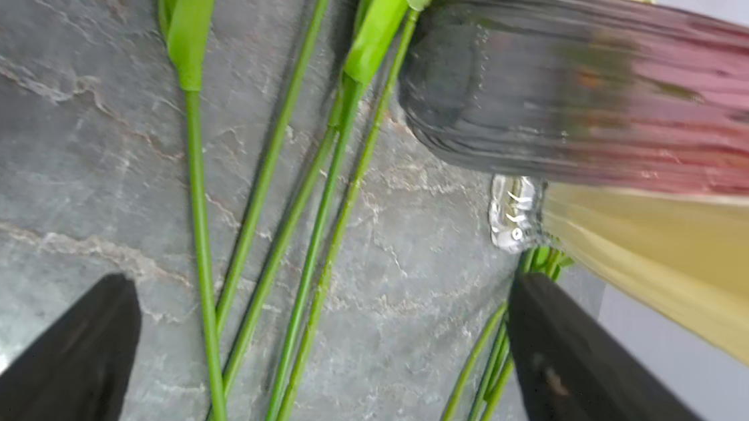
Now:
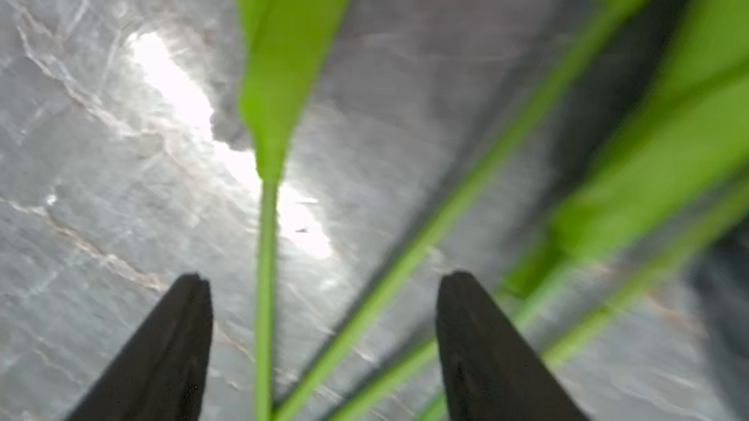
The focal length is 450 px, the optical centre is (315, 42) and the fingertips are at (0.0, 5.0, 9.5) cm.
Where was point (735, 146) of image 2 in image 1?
out of view
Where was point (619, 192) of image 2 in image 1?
[366, 36]
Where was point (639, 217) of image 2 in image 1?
[374, 55]
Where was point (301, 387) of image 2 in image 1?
[227, 289]
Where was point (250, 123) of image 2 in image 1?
[172, 58]
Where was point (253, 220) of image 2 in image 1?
[173, 148]
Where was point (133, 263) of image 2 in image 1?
[73, 234]
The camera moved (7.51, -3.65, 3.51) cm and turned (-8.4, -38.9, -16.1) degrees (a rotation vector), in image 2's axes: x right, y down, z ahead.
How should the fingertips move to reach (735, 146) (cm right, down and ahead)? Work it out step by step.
Match in image 1: out of view, so can't triangulate
Depth by eye ≈ 9.5 cm
Right of the camera = (x − centre x) × depth ÷ focal length = (735 − 315) × 9.5 ÷ 450 = 8.9 cm
Down from the camera = (y − centre y) × depth ÷ focal length = (146 − 42) × 9.5 ÷ 450 = 2.2 cm
From the fingertips = (right, down, depth) − fingertips = (8.9, 2.2, 9.5) − (0.0, 5.0, 9.5) = (8.9, -2.8, 0.0) cm
Between the fingers? no
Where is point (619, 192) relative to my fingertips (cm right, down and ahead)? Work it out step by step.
Match in image 1: (366, 36)
Lens distortion: small
With the camera's turn undone = (366, 36) rotated by (8.4, 38.9, 16.1) degrees = (781, 29)
Parallax in y = 29 − 192 = -163 px
Pixels from centre = 29 − 42 = -13 px
Depth = (focal length × move down − pixels from centre × move ahead) ÷ parallax = (450 × (-3.65) − (-13) × 3.51) ÷ (-163) = (-1642.5 − (-45.63)) ÷ (-163) = -1596.87 ÷ (-163) = 9.8 cm
Right of the camera ≈ 6.6 cm
Down from the camera ≈ 3.1 cm
From the fingertips = (right, down, depth) − fingertips = (6.6, 3.1, 9.8) − (0.0, 5.0, 9.5) = (6.6, -1.9, 0.3) cm
Between the fingers? no
